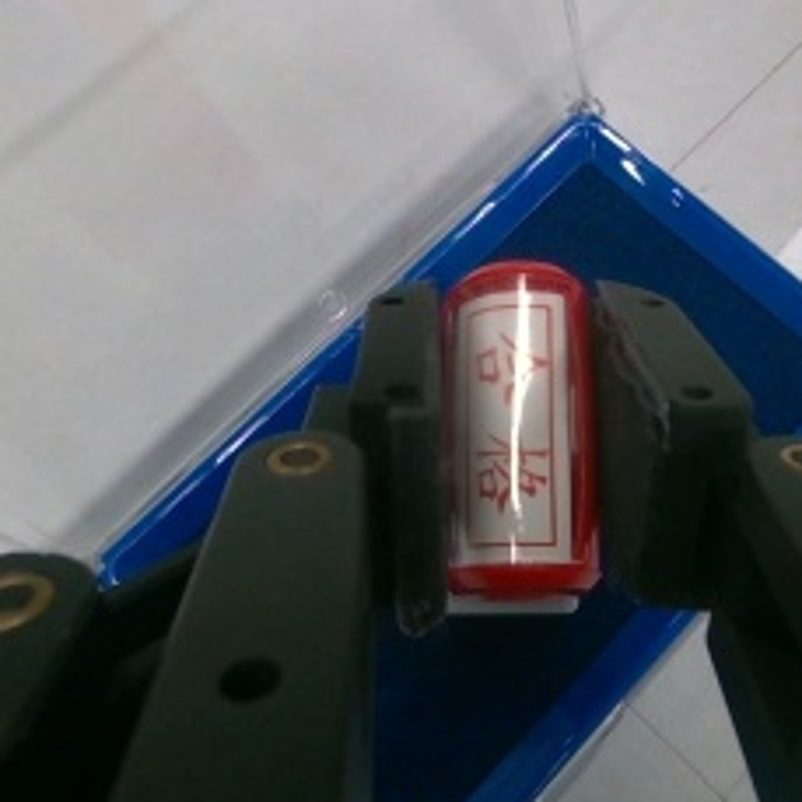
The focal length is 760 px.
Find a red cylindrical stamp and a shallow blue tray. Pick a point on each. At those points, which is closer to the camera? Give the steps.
Red cylindrical stamp: at (516, 309), depth ≈ 10.8 cm
Shallow blue tray: at (495, 691), depth ≈ 13.0 cm
Comparison: 10.8 < 13.0
Answer: red cylindrical stamp
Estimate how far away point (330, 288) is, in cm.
16.5
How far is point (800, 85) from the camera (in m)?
0.176
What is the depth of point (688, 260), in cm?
15.0
